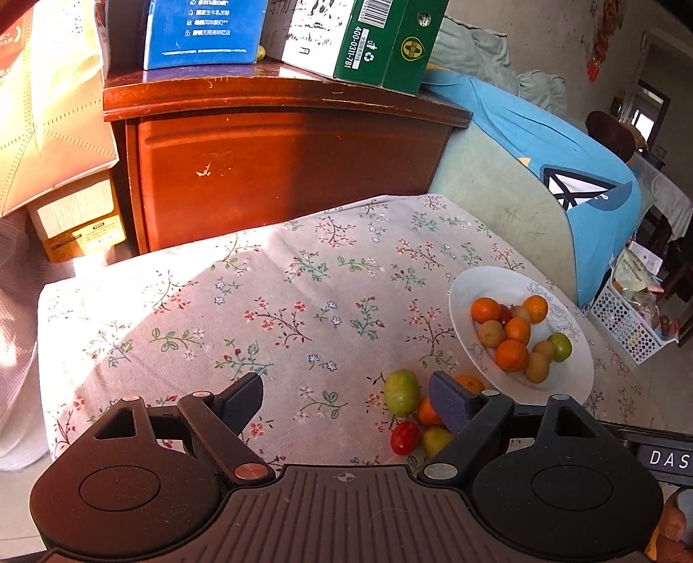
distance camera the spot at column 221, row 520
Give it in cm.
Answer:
It's about 4.4 centimeters away.
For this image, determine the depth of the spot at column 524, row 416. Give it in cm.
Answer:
I'd estimate 8.5 centimeters.
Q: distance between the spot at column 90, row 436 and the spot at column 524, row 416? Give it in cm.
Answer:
Best guess: 12.6 centimeters.
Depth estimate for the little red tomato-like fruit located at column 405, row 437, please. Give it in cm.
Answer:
I'd estimate 20.5 centimeters.
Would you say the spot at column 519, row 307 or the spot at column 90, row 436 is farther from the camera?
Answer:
The spot at column 519, row 307, I'd say.
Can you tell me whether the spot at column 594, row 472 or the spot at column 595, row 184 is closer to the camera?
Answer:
The spot at column 594, row 472, it seems.
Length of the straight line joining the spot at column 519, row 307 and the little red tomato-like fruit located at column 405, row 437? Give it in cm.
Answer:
It comes to 20.5 centimeters.
